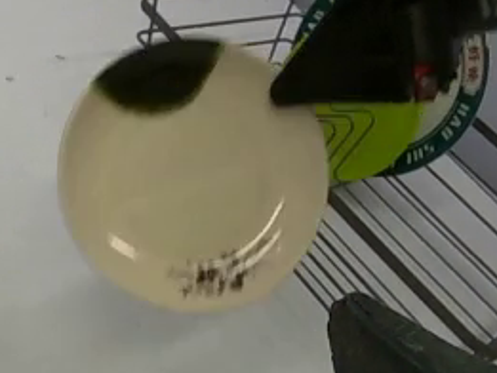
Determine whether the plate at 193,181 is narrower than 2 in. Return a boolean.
false
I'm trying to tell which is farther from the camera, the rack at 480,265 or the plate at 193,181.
rack
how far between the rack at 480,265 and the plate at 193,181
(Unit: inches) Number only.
16.8
